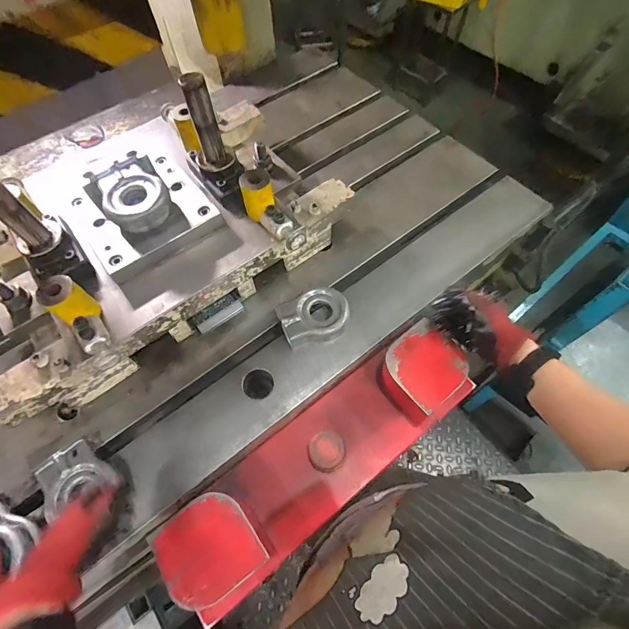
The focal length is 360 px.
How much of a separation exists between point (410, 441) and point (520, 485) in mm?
369

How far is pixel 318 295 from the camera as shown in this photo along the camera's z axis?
647 millimetres

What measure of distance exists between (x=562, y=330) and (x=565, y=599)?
0.773 m

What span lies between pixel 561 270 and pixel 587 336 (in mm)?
202

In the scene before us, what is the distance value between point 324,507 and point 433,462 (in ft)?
2.874

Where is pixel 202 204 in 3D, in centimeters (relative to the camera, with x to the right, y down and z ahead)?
(-19.1, -18.6, 61.7)

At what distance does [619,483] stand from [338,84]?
1.080m

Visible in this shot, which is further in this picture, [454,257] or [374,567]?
[454,257]

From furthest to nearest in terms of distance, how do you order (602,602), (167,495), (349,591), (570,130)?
(570,130), (167,495), (349,591), (602,602)

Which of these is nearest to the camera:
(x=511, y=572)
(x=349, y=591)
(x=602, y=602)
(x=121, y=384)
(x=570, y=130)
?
(x=602, y=602)

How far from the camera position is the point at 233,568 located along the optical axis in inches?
17.90

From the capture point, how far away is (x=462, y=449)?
1.324 meters

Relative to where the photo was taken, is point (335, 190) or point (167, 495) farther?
point (335, 190)

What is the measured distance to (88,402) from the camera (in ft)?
1.910

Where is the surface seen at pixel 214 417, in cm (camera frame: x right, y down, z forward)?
(-16.8, 17.3, 60.9)

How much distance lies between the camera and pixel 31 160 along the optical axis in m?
1.292

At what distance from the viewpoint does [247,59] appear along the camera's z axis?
3.229ft

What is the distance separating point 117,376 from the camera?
589 mm

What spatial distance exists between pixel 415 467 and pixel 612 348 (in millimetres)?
705

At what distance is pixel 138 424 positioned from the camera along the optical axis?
1.900 ft

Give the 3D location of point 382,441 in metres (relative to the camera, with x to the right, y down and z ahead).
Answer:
(0.114, 0.214, 0.606)

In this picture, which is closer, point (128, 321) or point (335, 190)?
point (128, 321)

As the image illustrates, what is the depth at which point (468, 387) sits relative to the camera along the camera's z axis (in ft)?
2.155
